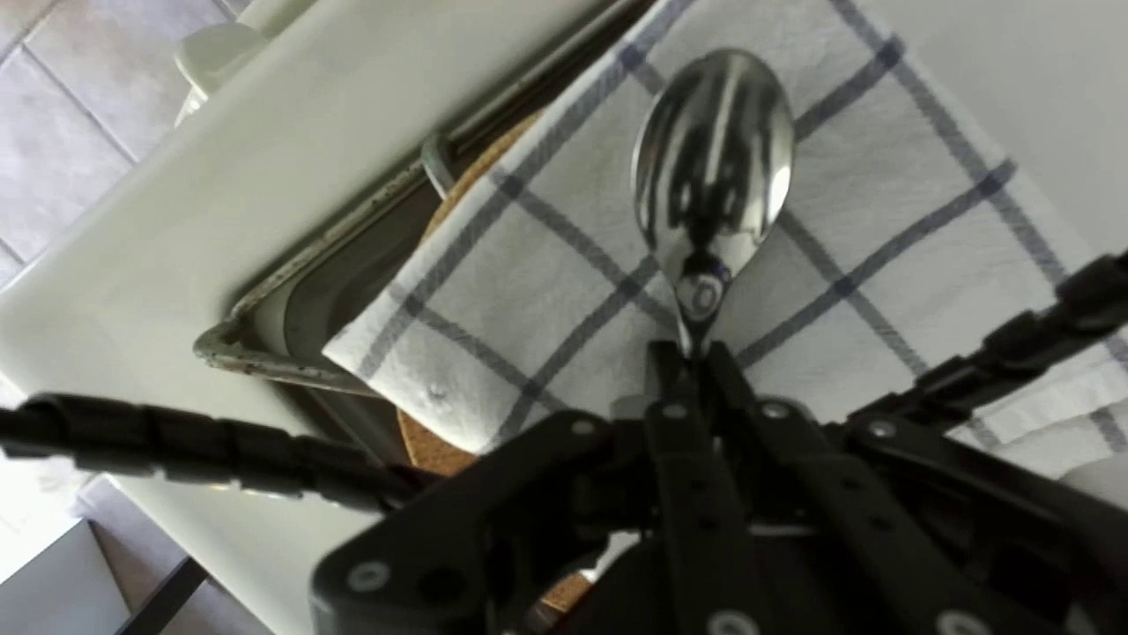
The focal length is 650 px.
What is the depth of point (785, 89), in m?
0.139
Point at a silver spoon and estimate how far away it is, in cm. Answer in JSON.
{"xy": [718, 150], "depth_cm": 13.1}
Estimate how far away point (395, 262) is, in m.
0.238
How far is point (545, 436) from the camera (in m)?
0.118
